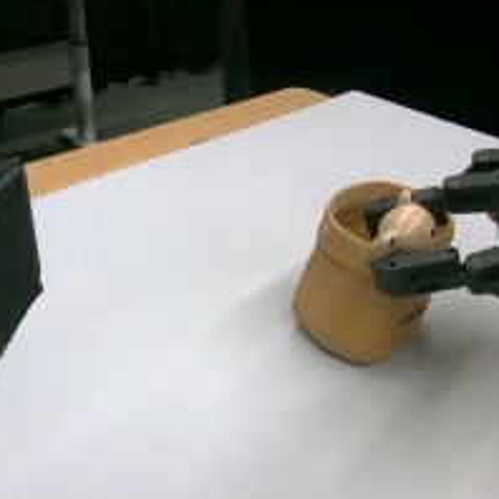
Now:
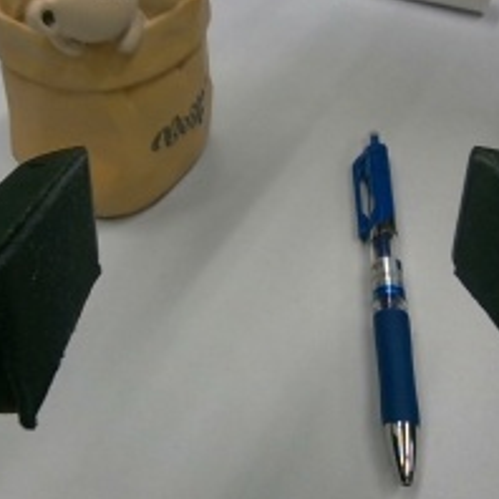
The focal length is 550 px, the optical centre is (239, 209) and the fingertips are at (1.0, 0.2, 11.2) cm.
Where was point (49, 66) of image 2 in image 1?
[365, 265]
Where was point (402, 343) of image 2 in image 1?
out of view
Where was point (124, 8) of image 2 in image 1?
[428, 245]
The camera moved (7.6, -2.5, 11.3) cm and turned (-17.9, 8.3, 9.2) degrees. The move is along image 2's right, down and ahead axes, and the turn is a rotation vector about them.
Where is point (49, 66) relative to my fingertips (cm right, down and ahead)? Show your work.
In image 1: (365, 265)
Lens distortion: small
Without the rotation = (365, 265) rotated by (17.9, -8.3, -9.2) degrees = (278, 78)
Shift in x = 278 − 49 = 229 px
Pixels from centre = 278 − 239 = 39 px
Depth = (focal length × move right − pixels from centre × move ahead) ÷ shift = (550 × 7.6 − 39 × 11.3) ÷ 229 = (4180 − 440.7) ÷ 229 = 3739.3 ÷ 229 = 16.3 cm
Right of the camera = (x − centre x) × depth ÷ focal length = (49 − 239) × 16.3 ÷ 550 = -5.6 cm
Down from the camera = (y − centre y) × depth ÷ focal length = (66 − 209) × 16.3 ÷ 550 = -4.2 cm
From the fingertips = (right, down, depth) − fingertips = (-5.6, -4.2, 16.3) − (1.0, 0.2, 11.2) = (-6.6, -4.4, 5.1) cm
Between the fingers? no
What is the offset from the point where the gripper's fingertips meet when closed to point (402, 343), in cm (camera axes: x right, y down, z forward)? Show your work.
In image 1: out of view, so can't triangulate
Depth ≈ 17.5 cm
Right of the camera = (x − centre x) × depth ÷ focal length = (402 − 239) × 17.5 ÷ 550 = 5.2 cm
Down from the camera = (y − centre y) × depth ÷ focal length = (343 − 209) × 17.5 ÷ 550 = 4.3 cm
From the fingertips = (right, down, depth) − fingertips = (5.2, 4.3, 17.5) − (1.0, 0.2, 11.2) = (4.2, 4.1, 6.3) cm
Between the fingers? no
